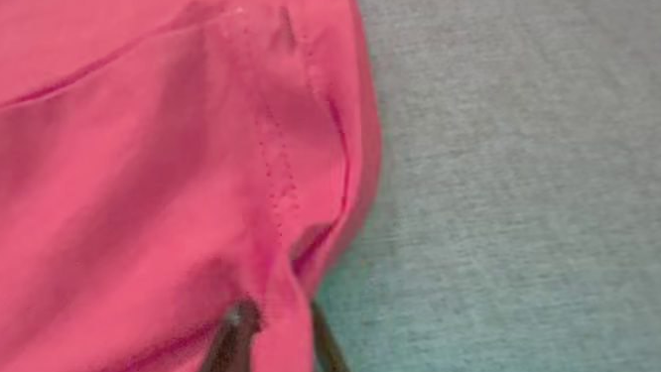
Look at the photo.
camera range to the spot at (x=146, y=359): 0.09 m.
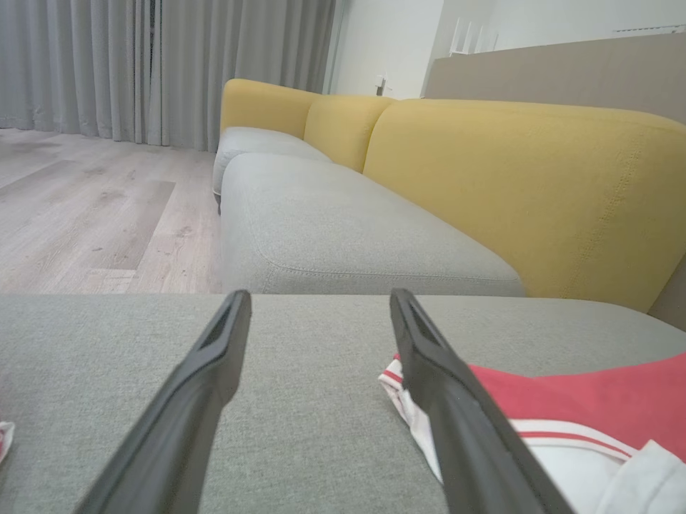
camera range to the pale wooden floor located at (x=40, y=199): 1.41 m.
